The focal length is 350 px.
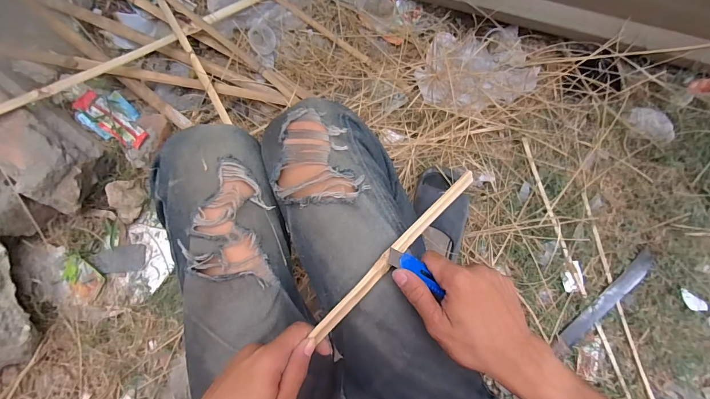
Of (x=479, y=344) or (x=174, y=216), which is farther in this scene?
(x=174, y=216)

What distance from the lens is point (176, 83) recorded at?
33.27 inches

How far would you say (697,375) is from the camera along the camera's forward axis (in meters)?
0.702

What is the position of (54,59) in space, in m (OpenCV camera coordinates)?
(-0.718, -0.334, 0.827)

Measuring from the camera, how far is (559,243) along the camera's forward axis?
2.441 feet

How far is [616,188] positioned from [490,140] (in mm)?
298

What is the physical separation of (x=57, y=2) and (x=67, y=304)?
0.728m

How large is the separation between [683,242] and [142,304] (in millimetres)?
1169

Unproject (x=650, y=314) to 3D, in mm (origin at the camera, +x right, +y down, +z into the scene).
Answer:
(619, 240, 727)

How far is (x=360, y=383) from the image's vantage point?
42.7 centimetres

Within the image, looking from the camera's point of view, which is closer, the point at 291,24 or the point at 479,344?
the point at 479,344

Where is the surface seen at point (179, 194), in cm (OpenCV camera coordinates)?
(-17.9, -0.6, 35.5)

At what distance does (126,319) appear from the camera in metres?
0.753

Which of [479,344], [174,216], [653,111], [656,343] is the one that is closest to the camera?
[479,344]

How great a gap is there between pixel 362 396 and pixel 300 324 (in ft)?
0.457

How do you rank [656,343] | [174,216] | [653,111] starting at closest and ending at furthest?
[174,216]
[656,343]
[653,111]

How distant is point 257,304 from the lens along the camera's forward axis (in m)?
0.367

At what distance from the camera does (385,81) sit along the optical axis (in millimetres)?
882

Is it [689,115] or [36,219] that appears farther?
[689,115]

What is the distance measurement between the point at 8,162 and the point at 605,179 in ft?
4.184

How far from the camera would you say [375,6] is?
904 mm

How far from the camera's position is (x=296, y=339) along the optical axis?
334mm

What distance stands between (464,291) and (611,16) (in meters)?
0.825
